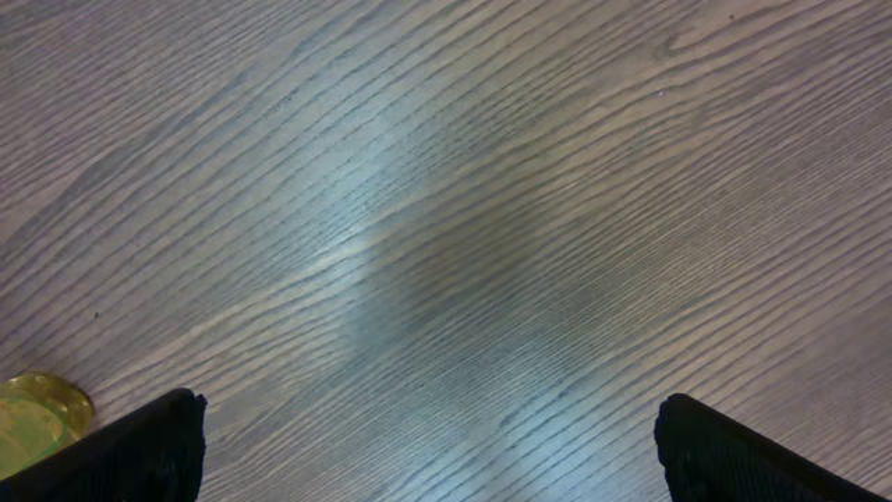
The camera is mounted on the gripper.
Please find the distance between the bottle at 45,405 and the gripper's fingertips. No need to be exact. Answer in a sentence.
From the end effector fingertips to the bottle at 45,405 it is 30 cm.
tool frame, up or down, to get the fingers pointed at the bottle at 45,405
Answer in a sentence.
To aim directly at the bottle at 45,405, the end effector must shift, in its own frame, down.
